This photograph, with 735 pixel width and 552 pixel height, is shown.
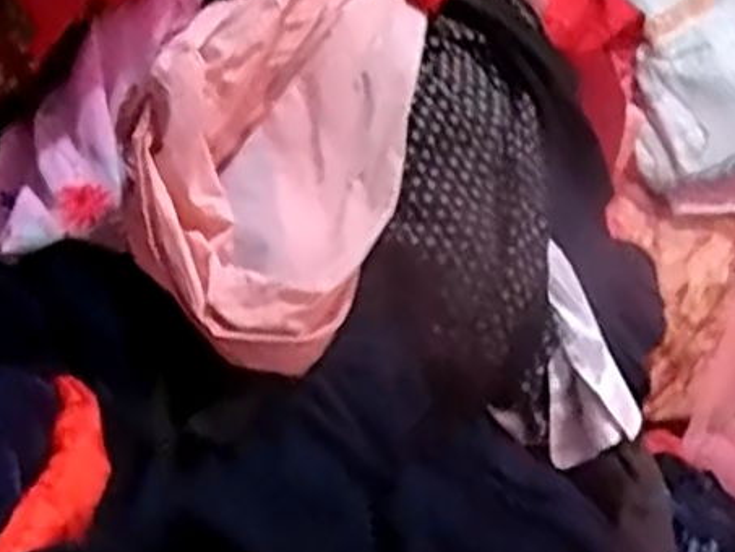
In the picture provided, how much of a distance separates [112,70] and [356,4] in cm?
20.3

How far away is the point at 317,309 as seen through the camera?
72.8cm

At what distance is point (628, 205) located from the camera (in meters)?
1.546

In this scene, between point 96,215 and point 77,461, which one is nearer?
point 77,461

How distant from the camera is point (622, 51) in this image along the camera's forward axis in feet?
5.207

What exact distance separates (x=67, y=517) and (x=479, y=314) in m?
0.312

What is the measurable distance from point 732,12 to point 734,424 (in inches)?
25.95

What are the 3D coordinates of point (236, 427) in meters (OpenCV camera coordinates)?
(-0.092, 0.106, 0.767)

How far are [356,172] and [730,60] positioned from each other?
2.827ft

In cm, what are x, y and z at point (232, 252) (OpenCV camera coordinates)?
(-9.8, -1.7, 79.7)

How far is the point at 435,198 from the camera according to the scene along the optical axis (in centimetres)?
79.4

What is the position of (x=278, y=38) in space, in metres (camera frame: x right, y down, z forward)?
(-0.067, -0.176, 0.825)

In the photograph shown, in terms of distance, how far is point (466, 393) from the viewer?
794 mm

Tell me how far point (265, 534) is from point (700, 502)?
1.628 ft

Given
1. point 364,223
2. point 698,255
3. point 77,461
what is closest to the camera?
point 77,461

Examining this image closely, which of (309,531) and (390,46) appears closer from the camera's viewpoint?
(309,531)

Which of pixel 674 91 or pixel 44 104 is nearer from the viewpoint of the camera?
pixel 44 104

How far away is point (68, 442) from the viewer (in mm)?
720

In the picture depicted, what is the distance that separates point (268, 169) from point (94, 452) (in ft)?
0.854

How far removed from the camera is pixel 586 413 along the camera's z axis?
85.6 centimetres

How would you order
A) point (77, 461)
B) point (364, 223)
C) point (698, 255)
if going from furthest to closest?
point (698, 255) > point (364, 223) > point (77, 461)

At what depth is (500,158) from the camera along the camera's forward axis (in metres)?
0.832

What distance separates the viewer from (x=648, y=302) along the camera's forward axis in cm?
100.0
